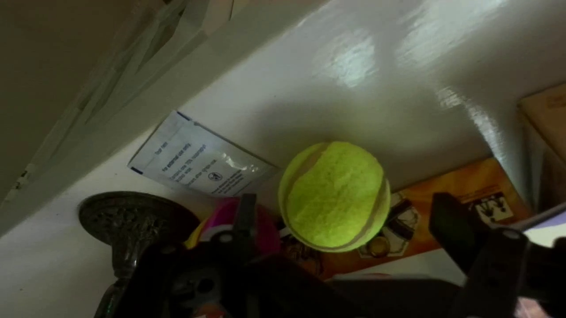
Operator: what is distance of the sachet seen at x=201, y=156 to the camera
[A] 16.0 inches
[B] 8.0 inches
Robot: [B]
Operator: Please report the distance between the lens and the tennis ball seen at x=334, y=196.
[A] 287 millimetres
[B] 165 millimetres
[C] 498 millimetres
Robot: [B]
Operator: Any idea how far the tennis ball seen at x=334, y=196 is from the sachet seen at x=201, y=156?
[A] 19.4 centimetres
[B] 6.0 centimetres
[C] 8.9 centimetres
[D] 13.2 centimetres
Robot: [C]
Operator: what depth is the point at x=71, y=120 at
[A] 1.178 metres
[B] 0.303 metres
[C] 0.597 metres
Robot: [C]
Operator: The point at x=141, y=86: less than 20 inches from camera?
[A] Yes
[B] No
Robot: [A]
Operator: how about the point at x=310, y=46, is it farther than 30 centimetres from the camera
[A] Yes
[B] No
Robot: [B]
